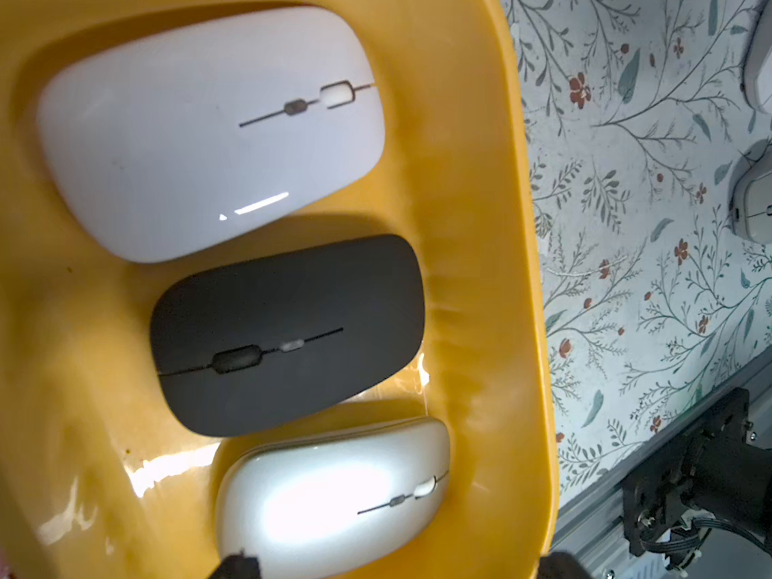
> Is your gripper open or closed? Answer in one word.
Open
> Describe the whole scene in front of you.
A yellow plastic container holds three computer mice: a white one, a black one and a shiny silver one. Beside it is a white surface patterned with leaves, branches and small reddish flowers, with parts of other pale objects at the right edge. A metal rail and a black mechanical part with cables are in the lower right.
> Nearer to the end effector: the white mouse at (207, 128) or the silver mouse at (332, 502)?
The silver mouse.
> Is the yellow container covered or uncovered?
The yellow container is uncovered, with its inside in plain view.
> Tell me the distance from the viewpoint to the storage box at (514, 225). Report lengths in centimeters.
Roughly 16.2 cm.
